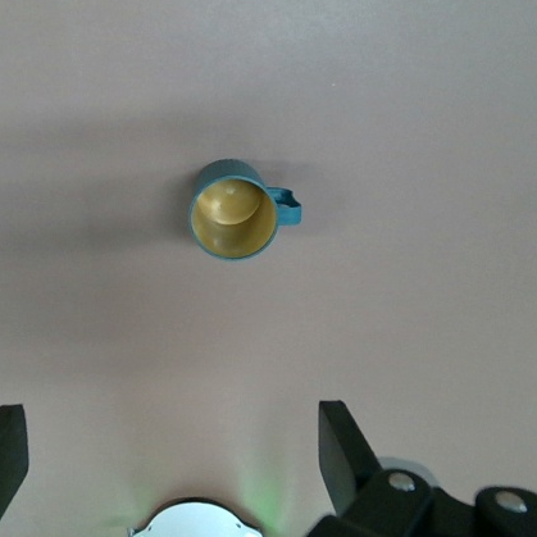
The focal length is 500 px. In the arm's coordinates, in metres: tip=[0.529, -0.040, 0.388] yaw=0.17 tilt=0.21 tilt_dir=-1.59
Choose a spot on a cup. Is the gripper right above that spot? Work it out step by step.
Cup: pixel (237, 213)
Going straight down, the gripper lands at: (203, 187)
Gap right in the image ≈ 0.034 m
Gap up in the image ≈ -0.042 m
Image right, in the arm's axes = (cos(yaw), sin(yaw)) = (cos(0.17), sin(0.17)) = (0.986, 0.169)
Image up, in the arm's axes = (-sin(yaw), cos(yaw)) = (-0.169, 0.986)
Move = gap right × image right + gap up × image up = 0.034 × (0.986, 0.169) + (-0.042) × (-0.169, 0.986) = (0.041, -0.036) m
Target = tip + move = (0.529, -0.040) + (0.041, -0.036) = (0.570, -0.076) m
Distance to move = √(0.041² + (-0.036)²) = 0.055 m
Lined up (within 0.02 m)? 0.055 ≥ 0.02, so no
